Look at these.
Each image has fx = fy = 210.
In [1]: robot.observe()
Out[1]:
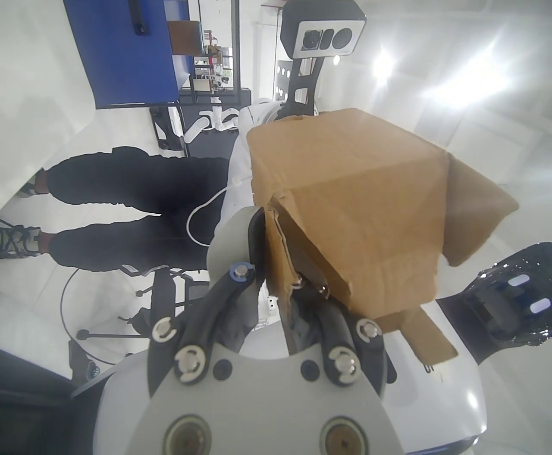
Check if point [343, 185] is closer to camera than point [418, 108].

Yes.

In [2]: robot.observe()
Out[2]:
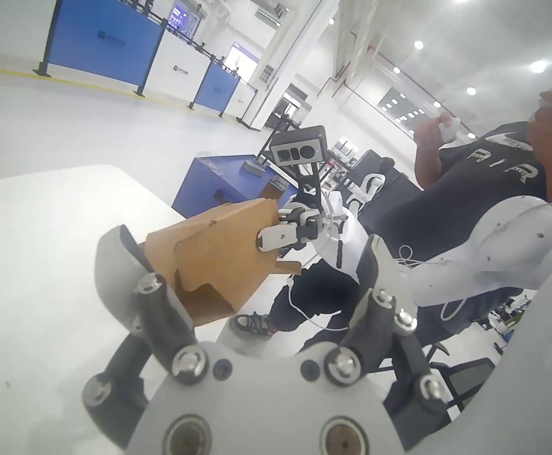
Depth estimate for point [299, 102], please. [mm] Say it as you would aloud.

Seven thousand seventy-three millimetres.

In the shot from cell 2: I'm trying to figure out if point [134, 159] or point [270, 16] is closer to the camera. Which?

Point [134, 159].

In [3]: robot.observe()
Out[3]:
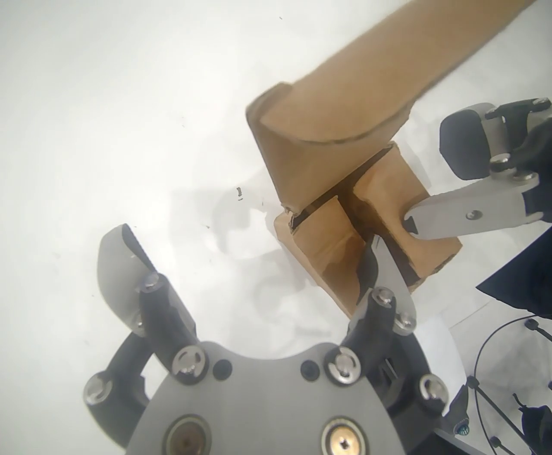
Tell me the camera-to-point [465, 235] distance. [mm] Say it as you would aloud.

Two hundred six millimetres.

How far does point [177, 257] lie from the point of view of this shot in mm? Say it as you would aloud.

One hundred ninety-two millimetres.

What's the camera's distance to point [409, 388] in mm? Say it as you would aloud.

Sixty-four millimetres.

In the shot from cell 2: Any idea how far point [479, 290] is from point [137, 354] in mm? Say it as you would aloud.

Four hundred eighty-three millimetres.

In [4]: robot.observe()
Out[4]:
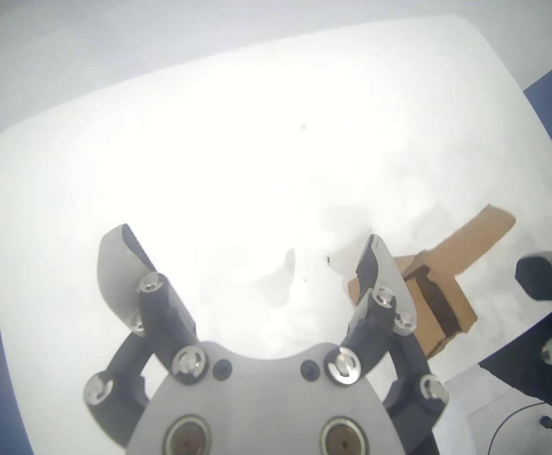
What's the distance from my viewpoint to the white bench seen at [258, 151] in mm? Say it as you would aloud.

Three hundred thirteen millimetres.

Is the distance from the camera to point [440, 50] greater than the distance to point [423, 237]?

Yes.

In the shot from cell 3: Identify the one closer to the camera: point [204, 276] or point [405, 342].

Point [405, 342].

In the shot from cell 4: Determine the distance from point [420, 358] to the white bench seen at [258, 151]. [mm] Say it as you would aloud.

Three hundred millimetres.

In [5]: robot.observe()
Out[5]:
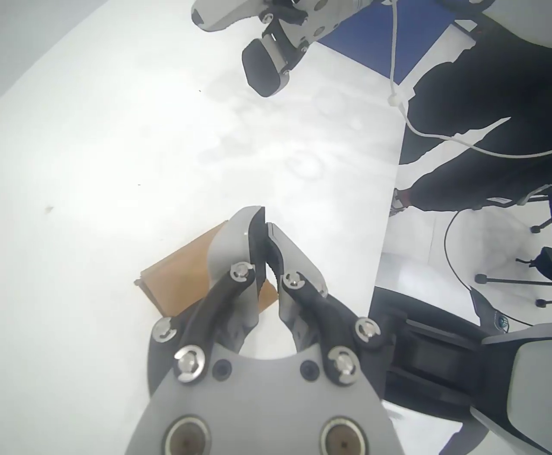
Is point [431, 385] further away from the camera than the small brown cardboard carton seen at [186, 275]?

Yes.

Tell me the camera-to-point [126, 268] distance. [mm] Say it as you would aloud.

Two hundred thirty millimetres.

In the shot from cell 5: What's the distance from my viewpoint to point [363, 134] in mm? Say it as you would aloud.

Three hundred forty-three millimetres.

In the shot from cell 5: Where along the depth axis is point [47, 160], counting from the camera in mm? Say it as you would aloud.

Two hundred forty-three millimetres.

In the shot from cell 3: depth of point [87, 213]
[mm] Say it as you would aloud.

One hundred eighty-five millimetres.

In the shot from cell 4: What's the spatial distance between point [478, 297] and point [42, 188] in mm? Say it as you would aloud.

Six hundred seventy-seven millimetres.

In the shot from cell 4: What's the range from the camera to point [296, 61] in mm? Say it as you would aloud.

Three hundred forty-three millimetres.

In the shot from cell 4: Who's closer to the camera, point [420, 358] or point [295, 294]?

Point [420, 358].

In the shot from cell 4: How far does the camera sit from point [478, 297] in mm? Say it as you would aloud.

Two hundred seventy-eight millimetres.

